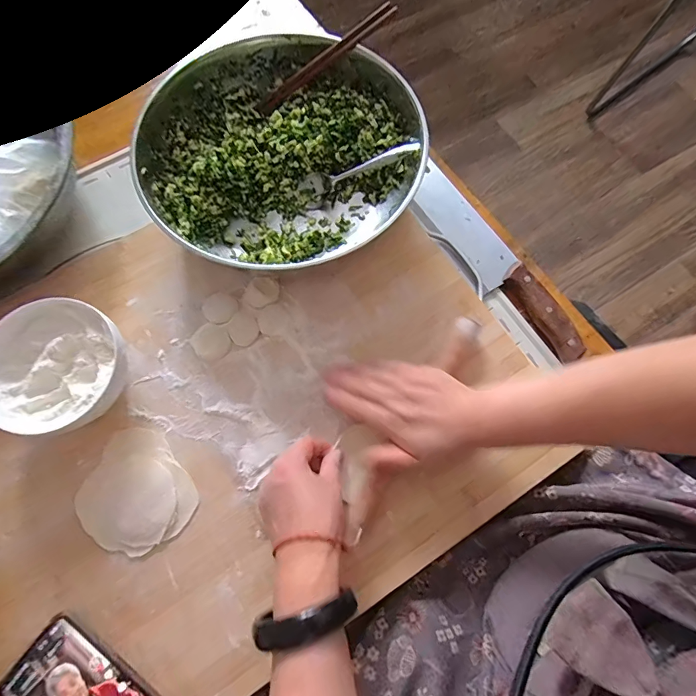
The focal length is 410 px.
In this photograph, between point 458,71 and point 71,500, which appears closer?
point 71,500

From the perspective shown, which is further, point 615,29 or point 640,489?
point 615,29

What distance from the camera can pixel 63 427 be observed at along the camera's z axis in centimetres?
36.7

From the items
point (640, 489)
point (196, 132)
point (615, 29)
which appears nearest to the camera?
point (640, 489)

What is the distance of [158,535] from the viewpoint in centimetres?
38.4

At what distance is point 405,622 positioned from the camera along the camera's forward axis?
0.379 m

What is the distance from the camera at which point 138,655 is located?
0.359 meters

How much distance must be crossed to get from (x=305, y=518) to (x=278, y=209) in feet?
1.163

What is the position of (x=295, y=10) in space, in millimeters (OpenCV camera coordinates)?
(-83, -532, 641)

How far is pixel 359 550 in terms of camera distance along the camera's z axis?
1.213 ft

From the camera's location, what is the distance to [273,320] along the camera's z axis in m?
0.450

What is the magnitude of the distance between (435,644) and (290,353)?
30.2 cm

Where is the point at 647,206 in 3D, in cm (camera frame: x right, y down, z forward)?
(85.9, -40.5, 116.6)

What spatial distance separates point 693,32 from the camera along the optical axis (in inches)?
49.38

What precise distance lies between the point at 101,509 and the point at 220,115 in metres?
0.457

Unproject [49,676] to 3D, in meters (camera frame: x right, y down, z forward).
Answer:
(-0.255, 0.281, 0.348)

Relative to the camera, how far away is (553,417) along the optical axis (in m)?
0.298

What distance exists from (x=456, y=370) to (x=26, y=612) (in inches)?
18.09

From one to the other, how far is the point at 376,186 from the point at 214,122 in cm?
21.0

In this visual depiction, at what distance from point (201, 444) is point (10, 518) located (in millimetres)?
190

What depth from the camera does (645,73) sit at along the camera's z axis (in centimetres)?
127.7

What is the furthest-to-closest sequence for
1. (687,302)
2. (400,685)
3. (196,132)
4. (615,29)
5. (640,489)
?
1. (615,29)
2. (687,302)
3. (196,132)
4. (640,489)
5. (400,685)

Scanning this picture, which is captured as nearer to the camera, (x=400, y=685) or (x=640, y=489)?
(x=400, y=685)
